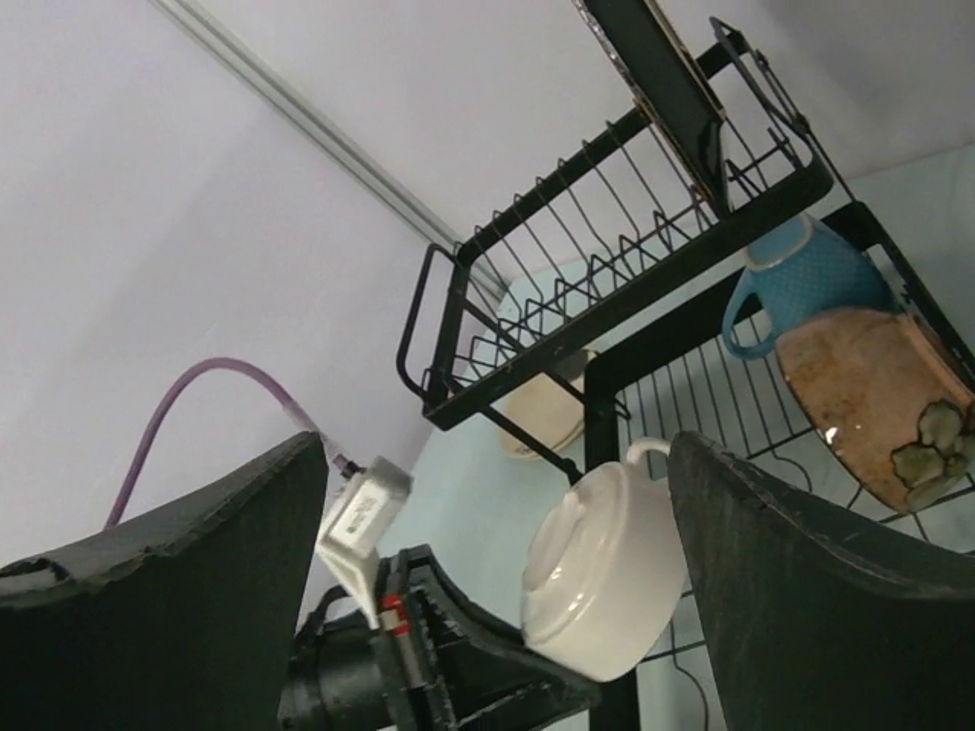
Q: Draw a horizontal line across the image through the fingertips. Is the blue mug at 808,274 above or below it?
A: above
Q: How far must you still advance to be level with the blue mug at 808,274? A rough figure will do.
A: roughly 25 cm
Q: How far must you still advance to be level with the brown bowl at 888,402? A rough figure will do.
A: roughly 12 cm
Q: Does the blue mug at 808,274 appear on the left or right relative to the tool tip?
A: right
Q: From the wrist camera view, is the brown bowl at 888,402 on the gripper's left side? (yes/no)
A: no
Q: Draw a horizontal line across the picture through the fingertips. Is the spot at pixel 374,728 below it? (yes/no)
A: yes
